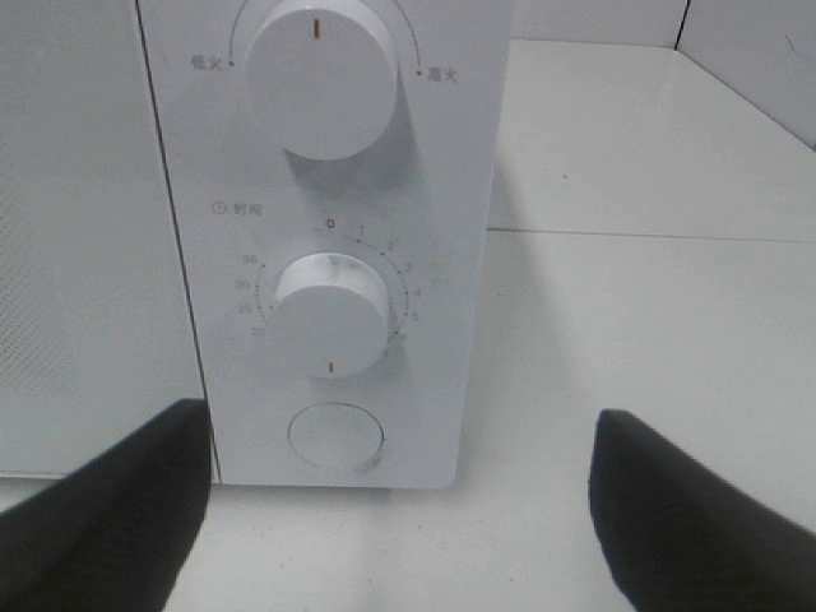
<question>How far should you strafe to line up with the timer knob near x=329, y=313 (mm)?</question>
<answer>22 to the left</answer>
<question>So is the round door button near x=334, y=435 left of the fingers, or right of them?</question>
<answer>left</answer>
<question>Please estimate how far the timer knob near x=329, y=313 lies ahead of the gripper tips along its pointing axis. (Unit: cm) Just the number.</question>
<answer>7.2</answer>
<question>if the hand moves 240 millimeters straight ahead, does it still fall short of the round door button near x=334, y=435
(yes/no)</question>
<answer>no</answer>
